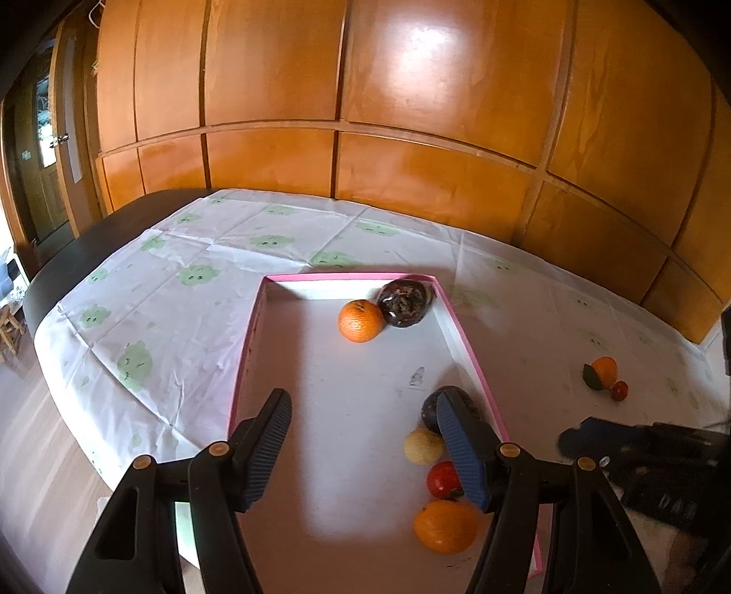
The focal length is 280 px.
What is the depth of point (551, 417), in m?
0.21
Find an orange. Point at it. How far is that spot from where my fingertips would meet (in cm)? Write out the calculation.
Where the fingertips would meet: at (362, 391), depth ≈ 13.1 cm
Orange: at (361, 322), depth ≈ 23.8 cm
Forward = object depth − fingertip depth = 23.8 − 13.1 = 10.7 cm
Right of the fingertips ≈ -0.1 cm
Down from the fingertips ≈ -3.1 cm
Straight-line distance = √(forward² + right² + down²) = √(10.7² + (-0.1)² + (-3.1)²) = 11.1 cm
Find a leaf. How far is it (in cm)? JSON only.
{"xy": [590, 376], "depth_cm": 24.6}
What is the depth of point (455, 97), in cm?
34.4
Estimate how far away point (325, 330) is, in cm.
26.6
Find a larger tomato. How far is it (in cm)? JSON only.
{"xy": [442, 481], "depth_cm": 15.0}
